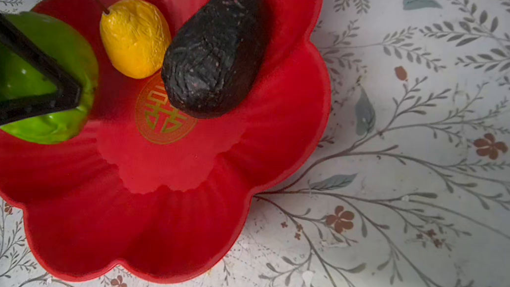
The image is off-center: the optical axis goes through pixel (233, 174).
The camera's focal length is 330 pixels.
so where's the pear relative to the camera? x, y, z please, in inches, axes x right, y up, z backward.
-2.4, 3.5, -9.3
